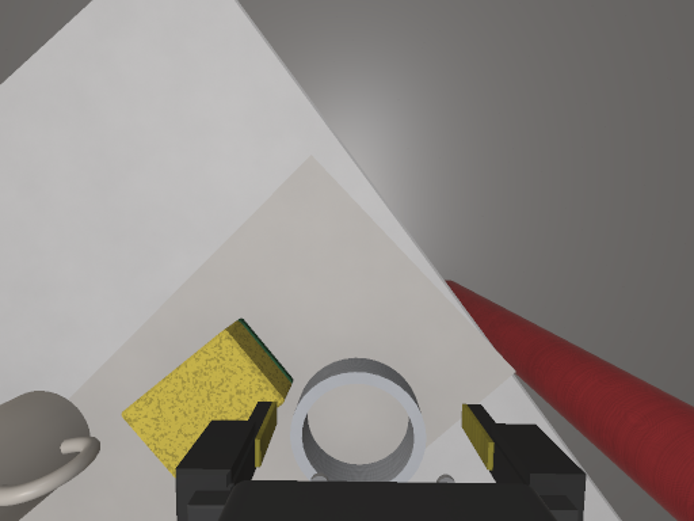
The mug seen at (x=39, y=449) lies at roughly 212mm from the camera.
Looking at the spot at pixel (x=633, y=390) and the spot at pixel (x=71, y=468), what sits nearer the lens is the spot at pixel (x=71, y=468).
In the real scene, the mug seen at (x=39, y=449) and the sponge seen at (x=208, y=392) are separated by 122mm, point to point.
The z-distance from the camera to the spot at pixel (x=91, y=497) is 253mm.
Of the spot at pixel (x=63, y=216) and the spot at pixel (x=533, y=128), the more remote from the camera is the spot at pixel (x=533, y=128).
